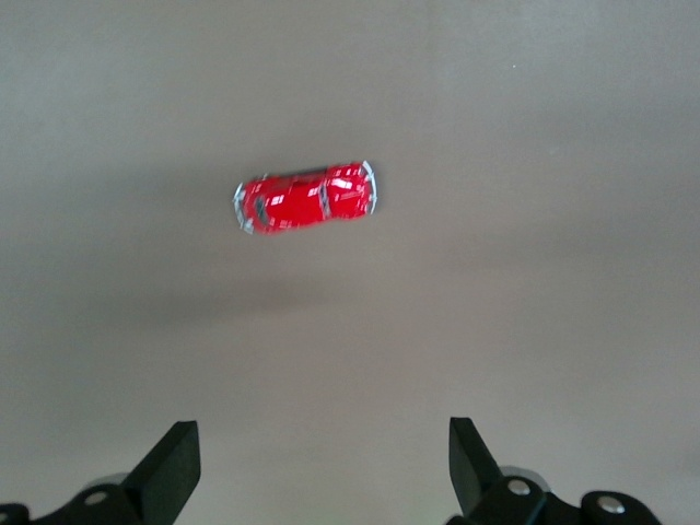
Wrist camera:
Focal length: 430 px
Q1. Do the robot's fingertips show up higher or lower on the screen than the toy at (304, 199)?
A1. Lower

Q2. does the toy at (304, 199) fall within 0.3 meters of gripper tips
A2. Yes

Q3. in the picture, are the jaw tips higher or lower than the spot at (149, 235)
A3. Lower

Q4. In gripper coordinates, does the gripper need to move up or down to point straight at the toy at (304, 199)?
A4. Up

